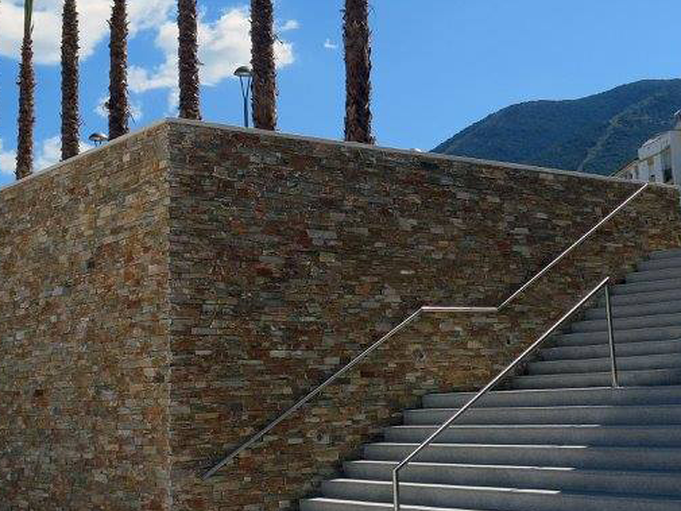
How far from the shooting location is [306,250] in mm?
8774

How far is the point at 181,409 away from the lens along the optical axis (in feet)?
25.9

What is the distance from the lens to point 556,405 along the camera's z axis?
821cm

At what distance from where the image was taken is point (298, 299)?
28.3 feet

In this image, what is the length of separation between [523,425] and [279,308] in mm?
2519

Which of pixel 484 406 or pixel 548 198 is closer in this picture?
pixel 484 406

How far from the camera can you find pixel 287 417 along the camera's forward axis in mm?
8339

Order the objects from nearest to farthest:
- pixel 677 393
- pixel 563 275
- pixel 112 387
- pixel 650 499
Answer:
pixel 650 499
pixel 677 393
pixel 112 387
pixel 563 275

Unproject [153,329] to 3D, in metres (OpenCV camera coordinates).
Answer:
(-1.65, 0.66, 8.12)

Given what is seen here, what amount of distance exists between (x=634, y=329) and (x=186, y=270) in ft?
15.9

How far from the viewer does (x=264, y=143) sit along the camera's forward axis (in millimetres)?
8710

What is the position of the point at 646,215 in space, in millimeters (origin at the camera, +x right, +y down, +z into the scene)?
(4135, -547, 11771)

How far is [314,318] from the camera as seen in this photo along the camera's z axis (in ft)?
28.5

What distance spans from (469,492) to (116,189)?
4.40m

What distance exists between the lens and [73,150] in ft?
62.1

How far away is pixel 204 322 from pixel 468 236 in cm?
331

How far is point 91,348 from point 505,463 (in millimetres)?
4170

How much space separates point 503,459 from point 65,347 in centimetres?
463

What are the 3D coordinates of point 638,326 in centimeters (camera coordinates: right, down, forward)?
(328, 79, 960)

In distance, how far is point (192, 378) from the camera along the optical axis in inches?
313

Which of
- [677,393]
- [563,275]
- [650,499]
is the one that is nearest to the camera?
[650,499]

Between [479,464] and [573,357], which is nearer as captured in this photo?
[479,464]

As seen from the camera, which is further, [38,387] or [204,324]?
[38,387]
